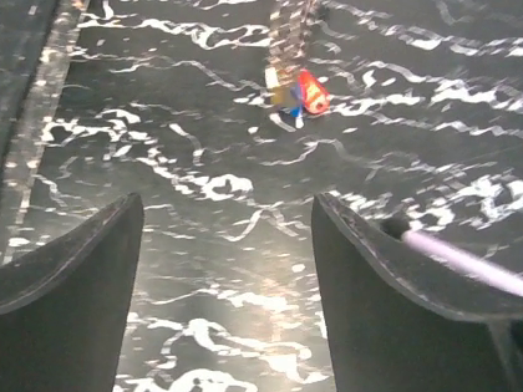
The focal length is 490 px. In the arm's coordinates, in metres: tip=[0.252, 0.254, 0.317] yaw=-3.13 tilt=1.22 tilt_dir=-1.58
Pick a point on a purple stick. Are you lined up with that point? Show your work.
Purple stick: at (494, 273)
Where the gripper would land if it went straight down: (209, 282)
Error right in the image ≈ 0.204 m
Error up in the image ≈ -0.001 m
Image right, in the arm's axes = (cos(yaw), sin(yaw)) = (cos(-3.13), sin(-3.13)) = (-1.000, -0.012)
Image up, in the arm's axes = (-sin(yaw), cos(yaw)) = (0.012, -1.000)
Move = error right × image right + error up × image up = 0.204 × (-1.000, -0.012) + (-0.001) × (0.012, -1.000) = (-0.204, -0.001) m
New position = tip + move = (0.252, 0.254) + (-0.204, -0.001) = (0.048, 0.253) m
Length of the move = √((-0.204)² + (-0.001)²) = 0.204 m
Lined up (within 0.02 m)? 0.204 ≥ 0.02, so no
